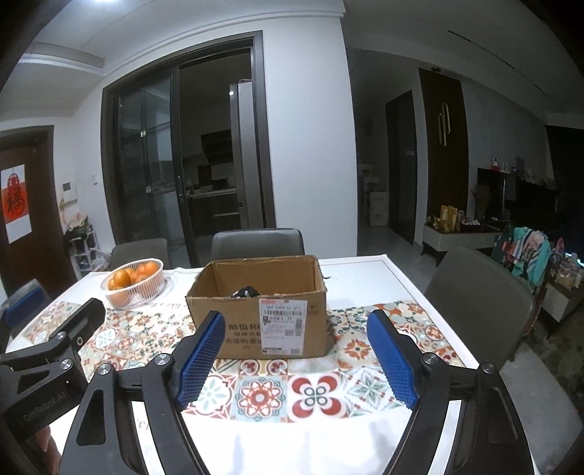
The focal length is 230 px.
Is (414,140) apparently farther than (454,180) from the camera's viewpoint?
Yes

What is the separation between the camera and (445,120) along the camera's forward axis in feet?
5.873

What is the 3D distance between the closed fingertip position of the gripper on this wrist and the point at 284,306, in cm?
21.4

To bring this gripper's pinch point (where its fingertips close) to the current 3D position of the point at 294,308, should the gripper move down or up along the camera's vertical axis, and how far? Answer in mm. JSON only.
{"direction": "down", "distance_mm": 51}

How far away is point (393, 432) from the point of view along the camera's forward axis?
0.220 meters

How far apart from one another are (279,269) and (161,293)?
45.2 centimetres

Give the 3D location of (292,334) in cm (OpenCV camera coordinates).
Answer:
(-0.4, 13.9, 36.1)

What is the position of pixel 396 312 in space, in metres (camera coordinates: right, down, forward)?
(0.240, 0.145, 0.483)

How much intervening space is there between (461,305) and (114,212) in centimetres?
240.7

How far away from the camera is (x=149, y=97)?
1.272m

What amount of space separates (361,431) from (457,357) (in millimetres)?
242

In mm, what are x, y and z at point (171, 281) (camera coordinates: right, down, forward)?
(-444, 105, 715)

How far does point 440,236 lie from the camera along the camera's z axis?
1989 mm

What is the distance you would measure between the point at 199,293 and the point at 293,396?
249 mm

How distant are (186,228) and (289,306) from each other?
1633 millimetres

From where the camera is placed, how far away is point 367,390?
303 mm

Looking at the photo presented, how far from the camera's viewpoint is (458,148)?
6.434ft

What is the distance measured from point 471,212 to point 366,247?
4.999 feet

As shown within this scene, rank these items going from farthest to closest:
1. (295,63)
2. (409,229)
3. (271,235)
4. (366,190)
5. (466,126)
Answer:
(366,190) → (409,229) → (466,126) → (295,63) → (271,235)

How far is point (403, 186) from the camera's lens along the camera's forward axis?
9.566 ft

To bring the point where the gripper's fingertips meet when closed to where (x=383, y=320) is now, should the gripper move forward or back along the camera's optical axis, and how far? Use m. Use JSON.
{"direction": "back", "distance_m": 0.028}

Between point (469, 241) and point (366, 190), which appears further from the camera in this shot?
point (366, 190)

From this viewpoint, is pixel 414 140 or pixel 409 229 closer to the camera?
pixel 414 140

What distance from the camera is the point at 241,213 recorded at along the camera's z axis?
1826 mm

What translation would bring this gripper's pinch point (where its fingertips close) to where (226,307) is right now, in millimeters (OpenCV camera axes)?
(-109, 51, 207)

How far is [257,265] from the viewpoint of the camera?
0.466 m

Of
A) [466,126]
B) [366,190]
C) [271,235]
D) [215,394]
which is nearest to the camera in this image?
[215,394]
